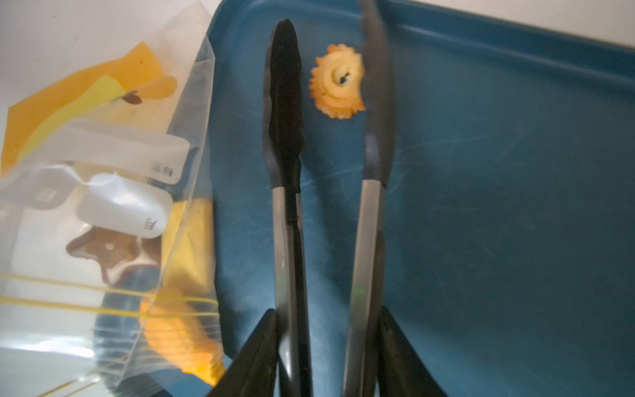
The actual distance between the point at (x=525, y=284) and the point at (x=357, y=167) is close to 9.9 centimeters.
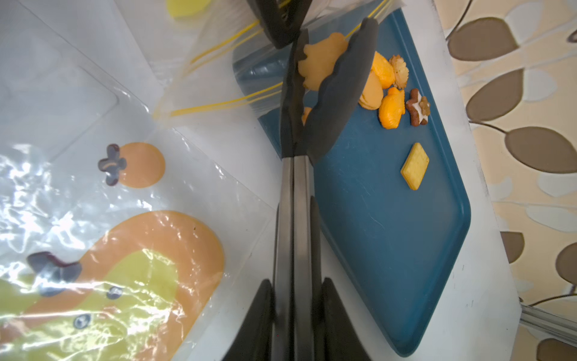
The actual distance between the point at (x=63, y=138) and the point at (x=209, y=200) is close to 8.8 centimeters.
